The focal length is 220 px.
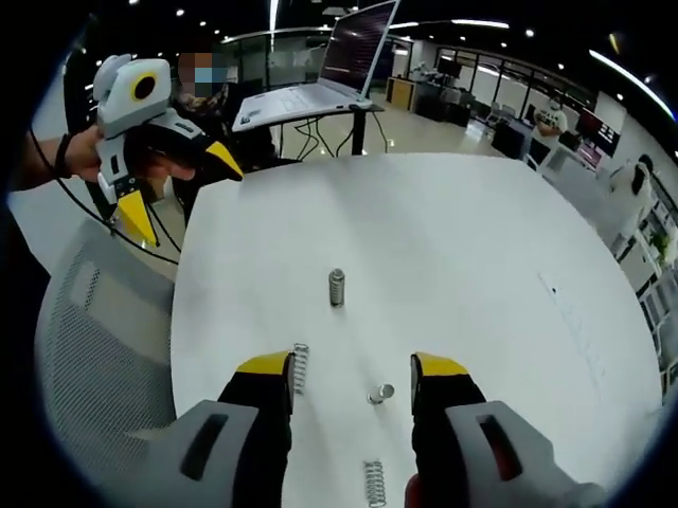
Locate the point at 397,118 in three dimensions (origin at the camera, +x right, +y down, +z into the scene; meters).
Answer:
(0.952, -2.665, 3.564)

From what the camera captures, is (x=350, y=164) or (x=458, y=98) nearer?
(x=350, y=164)

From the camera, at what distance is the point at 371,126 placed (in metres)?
3.00

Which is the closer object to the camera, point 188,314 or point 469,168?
point 188,314

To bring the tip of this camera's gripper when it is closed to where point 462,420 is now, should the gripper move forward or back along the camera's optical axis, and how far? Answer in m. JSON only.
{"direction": "back", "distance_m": 0.076}

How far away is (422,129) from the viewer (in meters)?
3.20

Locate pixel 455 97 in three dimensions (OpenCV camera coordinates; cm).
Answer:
(232.4, -348.4, 350.5)

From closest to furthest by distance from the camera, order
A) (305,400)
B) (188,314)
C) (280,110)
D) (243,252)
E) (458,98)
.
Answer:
(305,400)
(188,314)
(243,252)
(280,110)
(458,98)

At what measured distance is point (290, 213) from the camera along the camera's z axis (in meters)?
0.36

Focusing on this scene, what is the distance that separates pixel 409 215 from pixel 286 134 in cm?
277.0

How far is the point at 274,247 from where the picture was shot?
308 millimetres

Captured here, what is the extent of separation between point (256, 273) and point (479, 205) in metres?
0.44

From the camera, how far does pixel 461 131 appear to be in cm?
354.9

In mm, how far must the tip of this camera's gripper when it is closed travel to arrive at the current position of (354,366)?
96

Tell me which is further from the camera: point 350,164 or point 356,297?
point 350,164

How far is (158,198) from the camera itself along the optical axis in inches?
63.51

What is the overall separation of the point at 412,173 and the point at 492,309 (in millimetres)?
349

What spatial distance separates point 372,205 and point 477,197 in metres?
0.26

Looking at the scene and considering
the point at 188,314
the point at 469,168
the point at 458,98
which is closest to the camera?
the point at 188,314

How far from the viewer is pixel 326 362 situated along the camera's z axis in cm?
21.0

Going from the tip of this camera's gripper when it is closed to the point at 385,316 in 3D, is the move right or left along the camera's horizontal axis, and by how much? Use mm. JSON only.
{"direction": "right", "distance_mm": 39}

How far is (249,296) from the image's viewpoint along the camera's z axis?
254 millimetres

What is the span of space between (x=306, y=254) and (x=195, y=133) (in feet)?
0.68

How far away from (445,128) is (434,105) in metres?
0.80

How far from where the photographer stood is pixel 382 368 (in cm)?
20.8

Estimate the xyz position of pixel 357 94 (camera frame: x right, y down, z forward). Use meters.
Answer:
(0.019, -0.316, 0.347)

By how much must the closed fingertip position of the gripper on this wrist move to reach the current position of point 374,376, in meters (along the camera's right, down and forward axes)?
(0.023, 0.056, 0.077)
